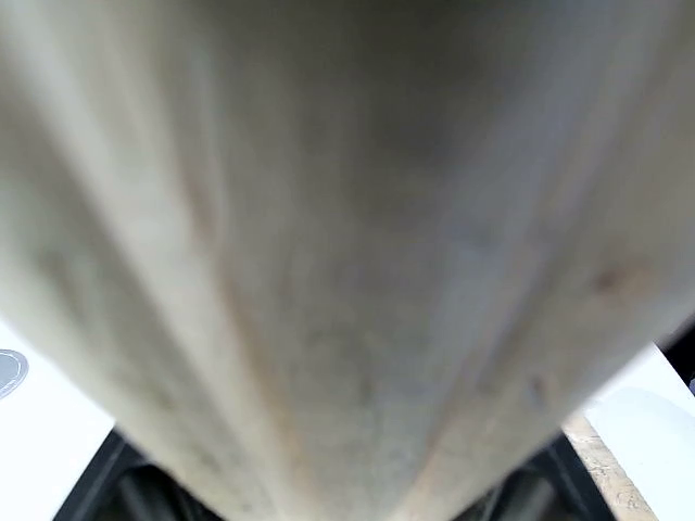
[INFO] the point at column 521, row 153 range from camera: 7.9 centimeters
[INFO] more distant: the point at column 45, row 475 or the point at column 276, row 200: the point at column 45, row 475
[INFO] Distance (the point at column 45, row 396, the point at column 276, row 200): 26.0 centimeters
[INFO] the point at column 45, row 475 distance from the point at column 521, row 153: 28.1 centimeters
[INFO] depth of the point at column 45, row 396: 22.7 centimeters
